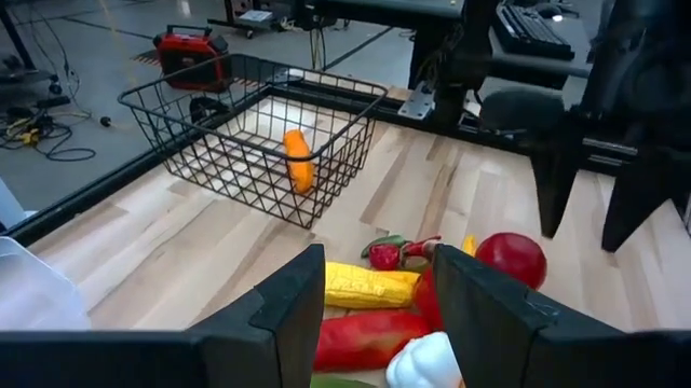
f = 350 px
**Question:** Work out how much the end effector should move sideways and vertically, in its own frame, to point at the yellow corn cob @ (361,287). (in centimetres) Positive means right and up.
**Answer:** 0.1, -13.9

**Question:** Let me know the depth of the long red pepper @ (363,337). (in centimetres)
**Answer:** 29.3

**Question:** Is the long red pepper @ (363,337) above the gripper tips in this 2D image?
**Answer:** no

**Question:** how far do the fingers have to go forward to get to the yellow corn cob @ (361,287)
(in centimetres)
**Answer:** 18.7

